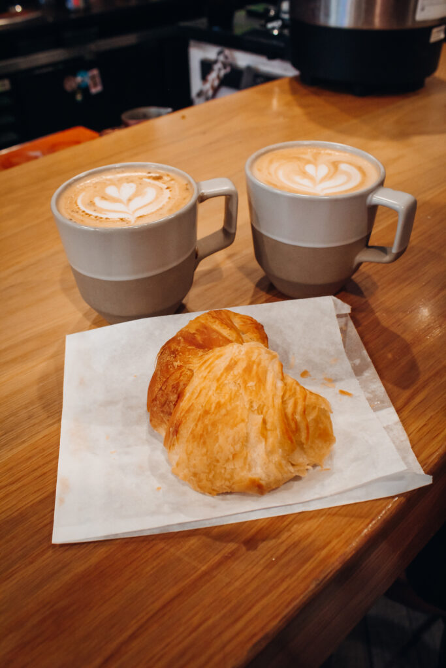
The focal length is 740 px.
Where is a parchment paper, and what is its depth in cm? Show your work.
Location: (138, 456)
Endpoints: (61, 449), (390, 406)
Span in the image = √((390 - 61)² + (449 - 406)²) = 332 px
Physical span ≈ 17.9 cm
Depth = focal length × physical span / span in the image = 740 × 17.9 / 332 = 39.9 cm
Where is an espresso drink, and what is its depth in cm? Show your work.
Location: (123, 196)
Endpoints: (57, 204), (192, 190)
Span in the image = √((192 - 57)² + (204 - 190)²) = 136 px
Physical span ≈ 8.7 cm
Depth = focal length × physical span / span in the image = 740 × 8.7 / 136 = 47.3 cm
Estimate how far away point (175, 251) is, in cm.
45.1
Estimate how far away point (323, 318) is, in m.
0.462
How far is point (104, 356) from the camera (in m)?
0.442
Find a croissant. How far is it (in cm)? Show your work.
Location: (234, 409)
Endpoints: (169, 340), (296, 474)
Span in the image = √((296 - 169)² + (474 - 340)²) = 185 px
Physical span ≈ 9.4 cm
Depth = focal length × physical span / span in the image = 740 × 9.4 / 185 = 37.6 cm
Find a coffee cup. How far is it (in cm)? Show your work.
Location: (138, 235)
Endpoints: (68, 259), (237, 199)
Span in the image = √((237 - 68)² + (259 - 199)²) = 179 px
Physical span ≈ 11.1 cm
Depth = focal length × physical span / span in the image = 740 × 11.1 / 179 = 45.9 cm
